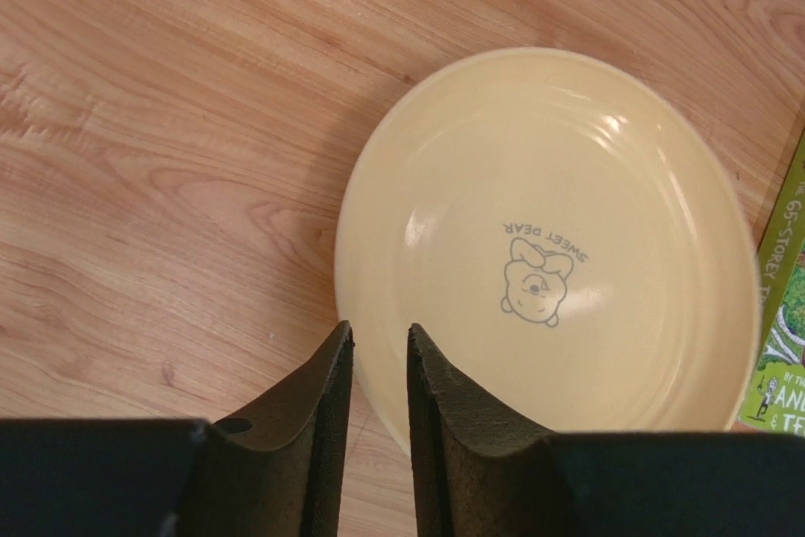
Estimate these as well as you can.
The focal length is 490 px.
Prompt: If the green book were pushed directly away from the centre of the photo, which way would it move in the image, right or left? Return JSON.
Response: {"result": "right"}

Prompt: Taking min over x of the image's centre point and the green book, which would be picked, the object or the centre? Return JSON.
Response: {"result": "the centre"}

